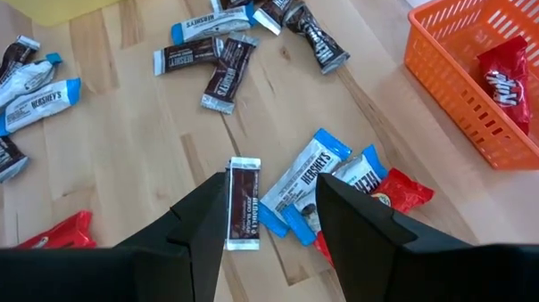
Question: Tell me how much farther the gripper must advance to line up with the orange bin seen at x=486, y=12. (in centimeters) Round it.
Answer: 20

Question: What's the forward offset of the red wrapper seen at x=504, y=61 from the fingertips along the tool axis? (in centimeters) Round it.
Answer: 15

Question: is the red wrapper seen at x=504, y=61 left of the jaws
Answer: No

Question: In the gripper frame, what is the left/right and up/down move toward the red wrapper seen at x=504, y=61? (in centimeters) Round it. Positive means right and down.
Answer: (20, -3)

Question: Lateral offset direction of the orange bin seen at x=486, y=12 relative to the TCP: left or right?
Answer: right

